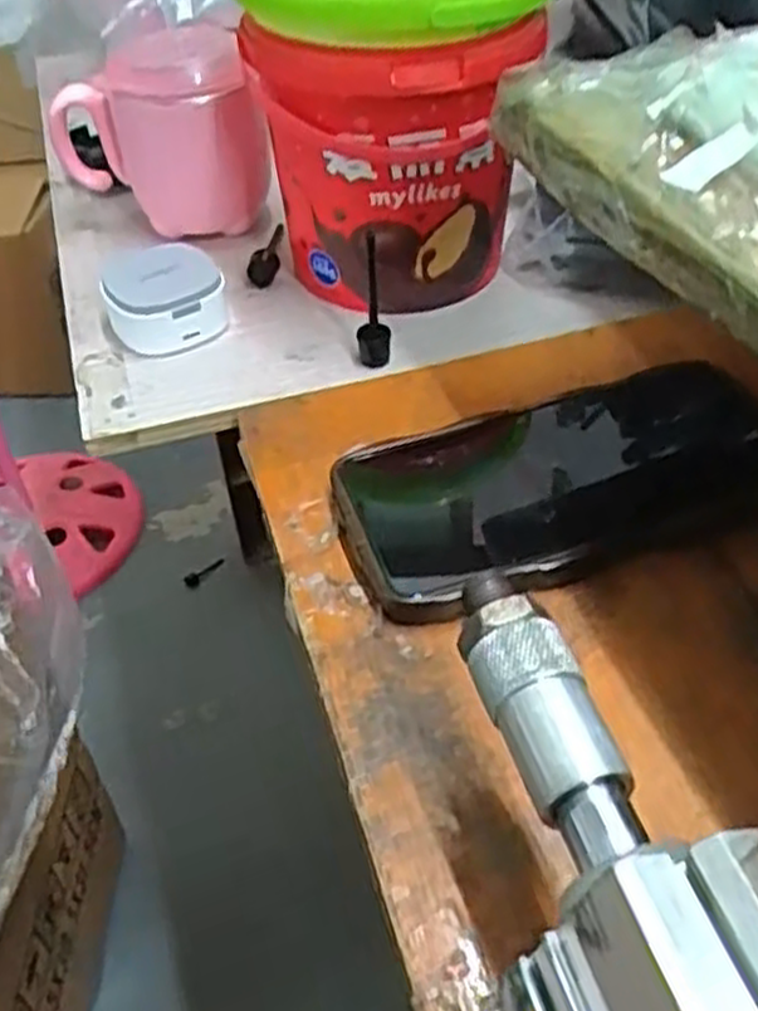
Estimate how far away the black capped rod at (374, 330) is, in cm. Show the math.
Edges: (373, 233), (372, 370)
Actual span ≈ 6.0 cm
Span in pixels = √((373 − 372)² + (370 − 233)²) = 137 px
Focal length ≈ 950 px
Depth = focal length × actual span ÷ span in pixels = 950 × 6.0 ÷ 137 = 41.6 cm
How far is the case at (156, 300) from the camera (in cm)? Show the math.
Edges: (102, 300), (226, 300)
Actual span ≈ 5.9 cm
Span in pixels = 226 − 102 = 124 px
Depth = focal length × actual span ÷ span in pixels = 950 × 5.9 ÷ 124 = 45.2 cm
